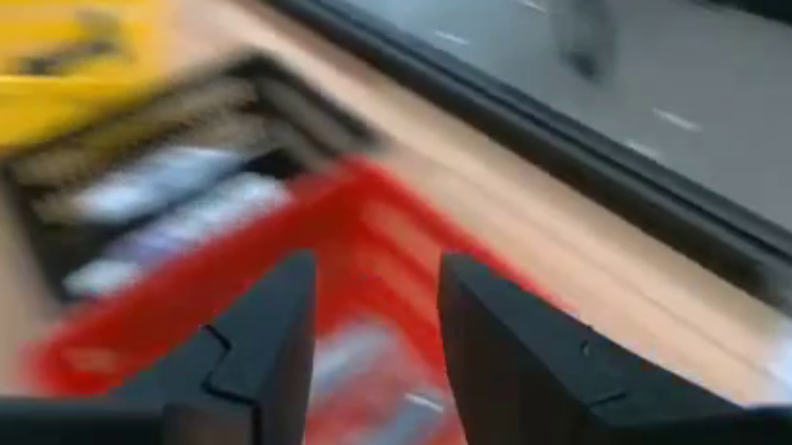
**Tell me how much farther the gripper must advance to line up with the red basket at (355, 300). (in mm) Reply in plain English.**
Roughly 143 millimeters ahead of the tips.

**Is the red basket at (355, 300) within 40 millimeters of the gripper's line of approach?**
No.

